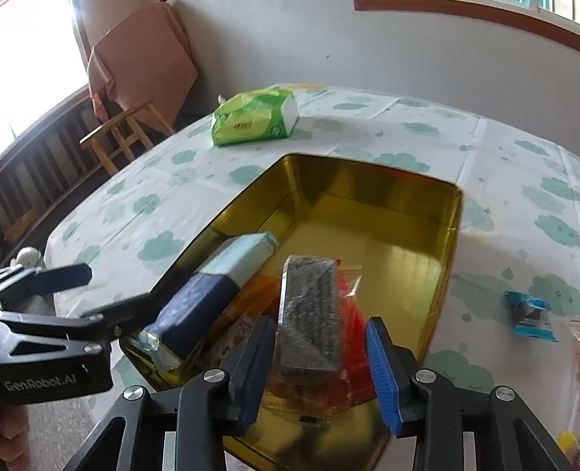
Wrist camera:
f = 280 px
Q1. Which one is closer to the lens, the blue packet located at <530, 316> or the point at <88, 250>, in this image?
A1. the blue packet located at <530, 316>

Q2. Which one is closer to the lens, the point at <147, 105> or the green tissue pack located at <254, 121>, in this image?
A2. the green tissue pack located at <254, 121>

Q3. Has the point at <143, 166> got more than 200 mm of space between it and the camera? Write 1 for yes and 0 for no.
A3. 1

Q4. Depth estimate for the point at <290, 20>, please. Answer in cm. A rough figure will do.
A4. approximately 118 cm

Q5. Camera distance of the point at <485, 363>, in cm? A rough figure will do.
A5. approximately 14 cm

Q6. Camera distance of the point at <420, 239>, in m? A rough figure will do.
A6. approximately 0.23 m

